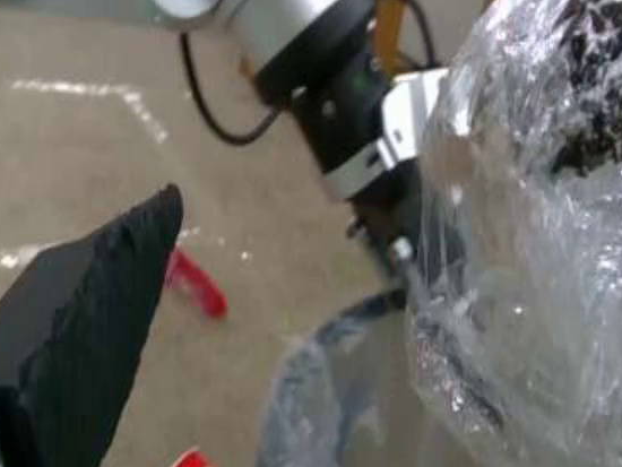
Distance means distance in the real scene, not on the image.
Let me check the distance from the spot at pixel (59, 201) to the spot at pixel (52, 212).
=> 0.04 m
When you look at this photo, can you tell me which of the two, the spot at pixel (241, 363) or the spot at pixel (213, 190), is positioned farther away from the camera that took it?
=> The spot at pixel (213, 190)
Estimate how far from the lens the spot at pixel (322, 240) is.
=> 1.21 m
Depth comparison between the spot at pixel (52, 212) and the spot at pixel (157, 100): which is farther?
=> The spot at pixel (157, 100)
